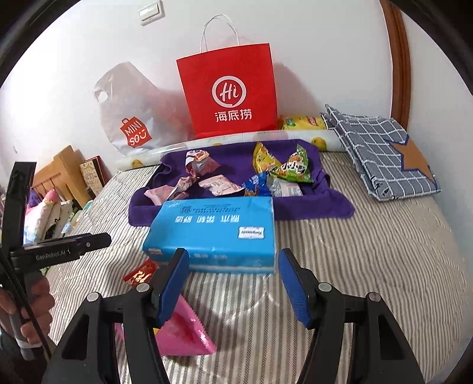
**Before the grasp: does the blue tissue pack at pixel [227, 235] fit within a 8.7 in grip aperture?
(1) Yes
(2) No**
(1)

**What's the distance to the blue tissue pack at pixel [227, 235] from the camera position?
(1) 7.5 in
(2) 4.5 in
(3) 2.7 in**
(1)

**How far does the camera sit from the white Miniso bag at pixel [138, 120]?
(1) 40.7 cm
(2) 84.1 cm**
(1)

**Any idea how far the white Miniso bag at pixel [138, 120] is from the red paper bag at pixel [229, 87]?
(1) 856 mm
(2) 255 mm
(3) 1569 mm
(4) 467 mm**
(2)

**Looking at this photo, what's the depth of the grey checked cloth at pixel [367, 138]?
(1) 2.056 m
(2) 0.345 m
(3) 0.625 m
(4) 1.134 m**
(2)

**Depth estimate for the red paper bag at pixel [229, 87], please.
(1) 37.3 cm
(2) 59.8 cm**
(1)

